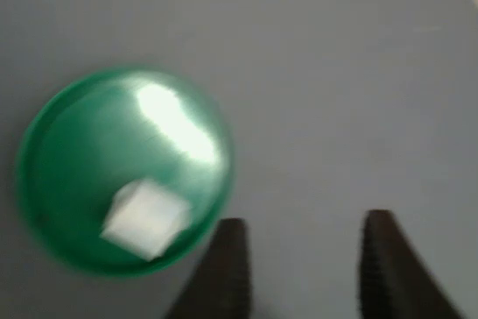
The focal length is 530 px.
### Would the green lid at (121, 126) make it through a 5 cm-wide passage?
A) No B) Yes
A) No

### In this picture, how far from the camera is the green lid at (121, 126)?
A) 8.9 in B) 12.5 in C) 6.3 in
A) 8.9 in

